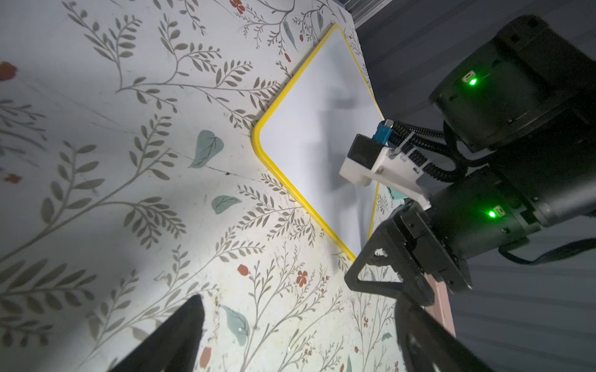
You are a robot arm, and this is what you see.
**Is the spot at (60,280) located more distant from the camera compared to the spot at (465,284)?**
No

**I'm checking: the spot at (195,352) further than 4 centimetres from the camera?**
Yes

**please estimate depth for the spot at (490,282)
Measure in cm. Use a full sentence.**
The estimated depth of the spot at (490,282) from the camera is 42.6 centimetres.

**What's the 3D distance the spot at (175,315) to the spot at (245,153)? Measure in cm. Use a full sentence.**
Going straight from the spot at (175,315) to the spot at (245,153) covers 11.8 centimetres.

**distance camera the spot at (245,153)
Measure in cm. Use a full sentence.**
The camera is separated from the spot at (245,153) by 17.3 centimetres.

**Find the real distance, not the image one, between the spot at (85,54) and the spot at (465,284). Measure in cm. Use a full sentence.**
The straight-line distance between the spot at (85,54) and the spot at (465,284) is 26.0 centimetres.

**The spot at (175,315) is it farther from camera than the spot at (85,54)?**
No

